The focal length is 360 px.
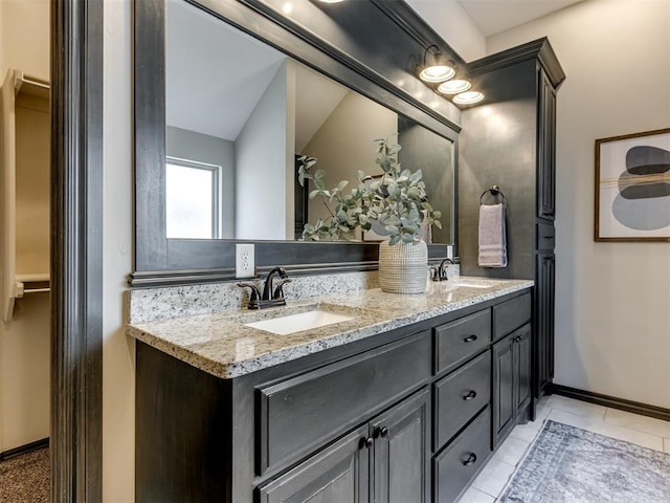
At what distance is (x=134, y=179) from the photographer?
103 centimetres

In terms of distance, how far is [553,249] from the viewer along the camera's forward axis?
107 inches

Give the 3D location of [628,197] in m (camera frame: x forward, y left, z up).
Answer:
(2.45, -2.02, 0.37)

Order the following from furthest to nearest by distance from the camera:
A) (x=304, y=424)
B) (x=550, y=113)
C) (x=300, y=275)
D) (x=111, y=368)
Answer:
(x=550, y=113), (x=300, y=275), (x=111, y=368), (x=304, y=424)

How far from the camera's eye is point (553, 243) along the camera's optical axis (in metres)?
2.72

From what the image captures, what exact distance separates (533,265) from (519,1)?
1972 mm

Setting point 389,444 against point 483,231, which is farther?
point 483,231

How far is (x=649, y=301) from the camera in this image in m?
2.42

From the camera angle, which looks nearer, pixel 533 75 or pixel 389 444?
pixel 389 444

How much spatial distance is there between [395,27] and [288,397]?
2.09 m

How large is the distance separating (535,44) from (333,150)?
5.22ft

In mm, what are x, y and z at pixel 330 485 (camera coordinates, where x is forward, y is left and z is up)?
(896, 12, -589)

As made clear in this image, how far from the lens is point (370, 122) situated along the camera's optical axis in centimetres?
198

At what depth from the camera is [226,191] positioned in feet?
4.37

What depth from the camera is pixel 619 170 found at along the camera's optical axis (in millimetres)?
2482

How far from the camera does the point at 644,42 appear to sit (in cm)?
242

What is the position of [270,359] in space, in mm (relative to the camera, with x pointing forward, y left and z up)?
(758, 137, -231)

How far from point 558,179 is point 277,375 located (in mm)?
2801

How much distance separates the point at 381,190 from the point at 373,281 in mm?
487

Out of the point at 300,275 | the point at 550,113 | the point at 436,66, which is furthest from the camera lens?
the point at 550,113

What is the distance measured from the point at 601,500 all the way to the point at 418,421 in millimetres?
1129

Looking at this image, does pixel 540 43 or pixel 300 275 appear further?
pixel 540 43

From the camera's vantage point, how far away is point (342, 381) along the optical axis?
93 centimetres
